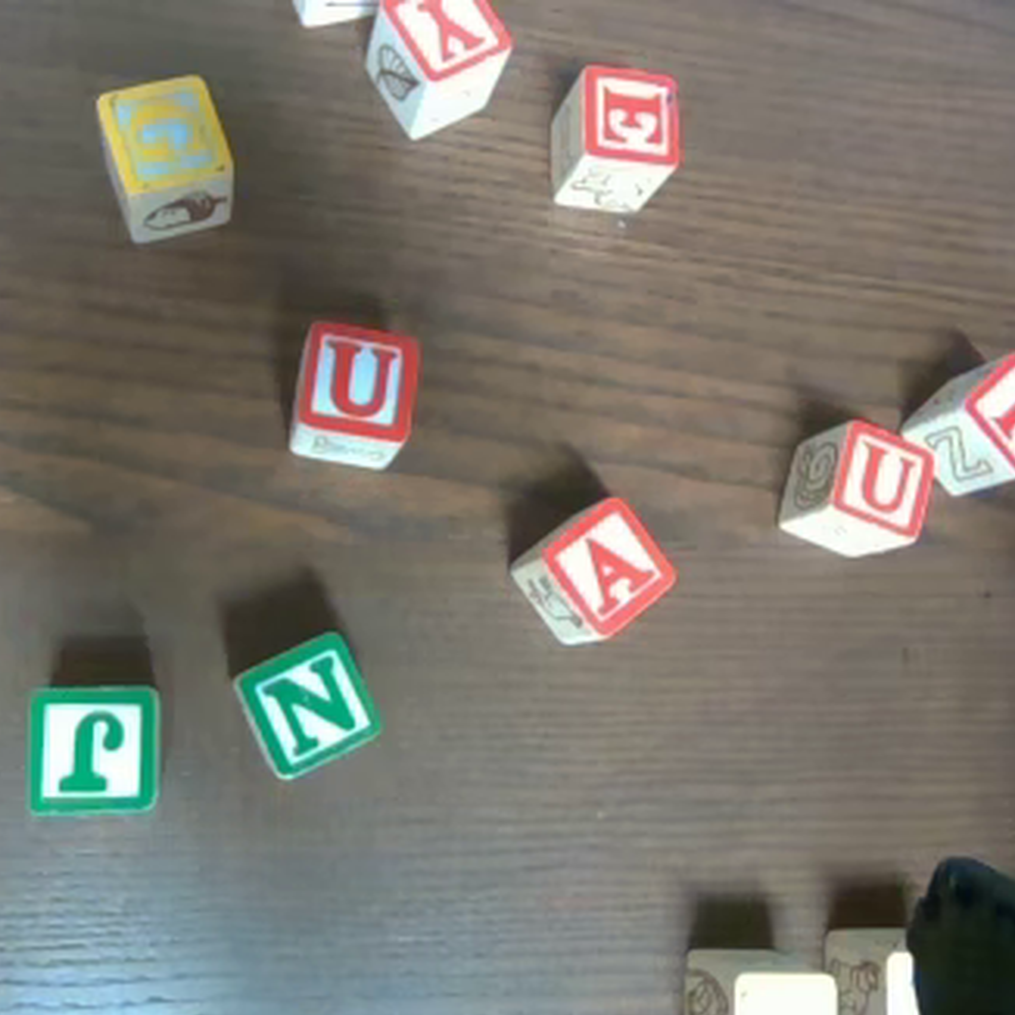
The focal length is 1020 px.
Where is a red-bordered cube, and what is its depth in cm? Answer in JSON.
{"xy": [618, 129], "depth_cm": 30.2}
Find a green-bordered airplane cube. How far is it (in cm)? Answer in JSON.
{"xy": [306, 698], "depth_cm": 26.0}
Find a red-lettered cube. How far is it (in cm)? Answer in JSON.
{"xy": [596, 574], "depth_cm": 28.0}
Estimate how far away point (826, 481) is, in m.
0.304
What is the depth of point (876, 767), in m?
0.322
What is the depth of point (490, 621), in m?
0.304
